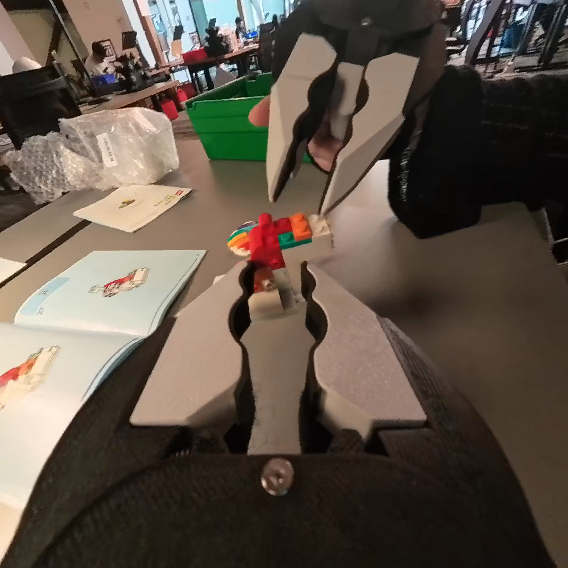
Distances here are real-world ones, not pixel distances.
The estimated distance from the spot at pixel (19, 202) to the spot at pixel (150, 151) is 3653 millimetres.
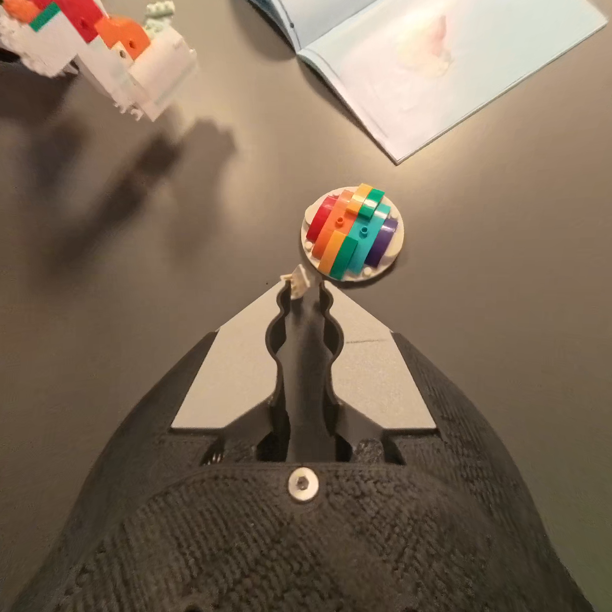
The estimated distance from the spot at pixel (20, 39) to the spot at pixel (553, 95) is 304 millimetres.
